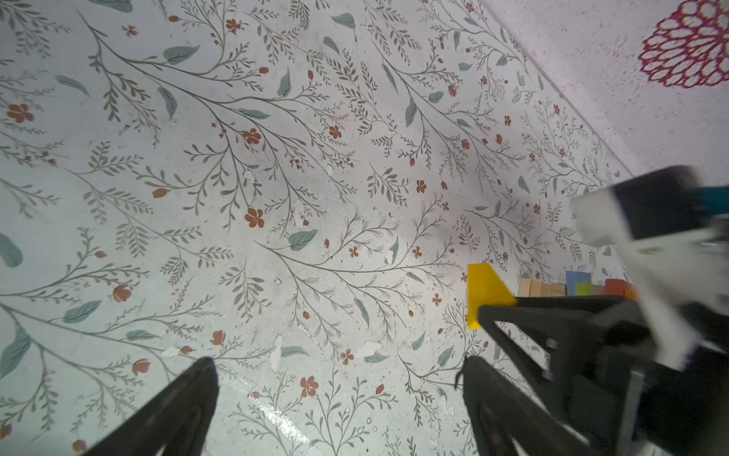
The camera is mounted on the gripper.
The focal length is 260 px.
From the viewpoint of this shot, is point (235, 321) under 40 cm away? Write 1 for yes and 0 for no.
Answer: 1
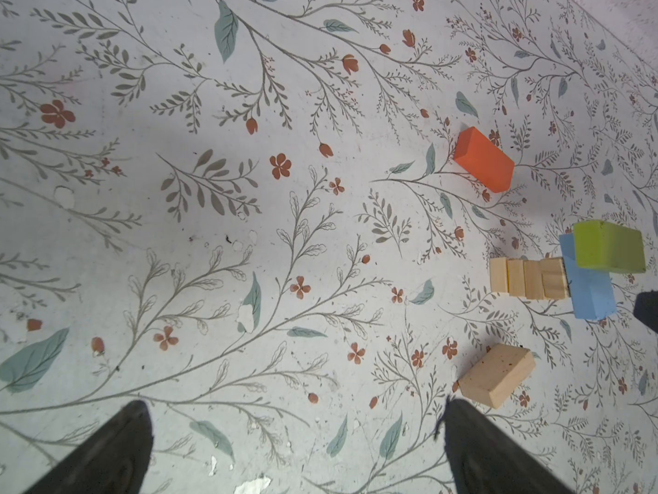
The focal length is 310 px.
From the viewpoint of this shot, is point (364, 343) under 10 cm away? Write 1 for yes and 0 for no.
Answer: 0
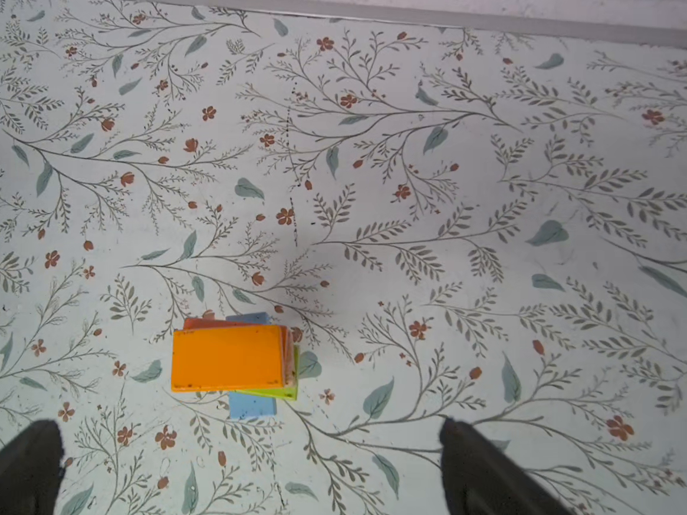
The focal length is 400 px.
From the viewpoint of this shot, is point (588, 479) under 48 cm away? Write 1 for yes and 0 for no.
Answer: 1
